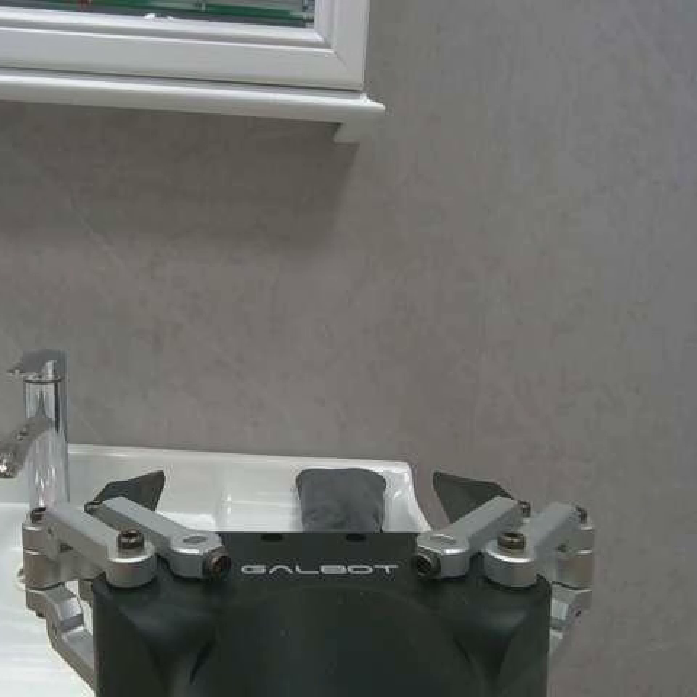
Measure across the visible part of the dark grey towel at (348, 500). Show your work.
Actual span ~ 8.7 cm
Edges: (299, 500), (384, 500)
Span in the image = 384 - 299 = 85 px
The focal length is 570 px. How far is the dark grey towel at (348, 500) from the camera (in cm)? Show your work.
Distance from the camera = focal length * actual span / span in the image = 570 * 8.7 / 85 = 58.3 cm
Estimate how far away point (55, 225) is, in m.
0.621
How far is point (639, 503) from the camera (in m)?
0.696
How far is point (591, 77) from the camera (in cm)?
59.8
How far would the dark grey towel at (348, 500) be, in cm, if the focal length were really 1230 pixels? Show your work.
Distance from the camera = focal length * actual span / span in the image = 1230 * 8.7 / 85 = 125.9 cm
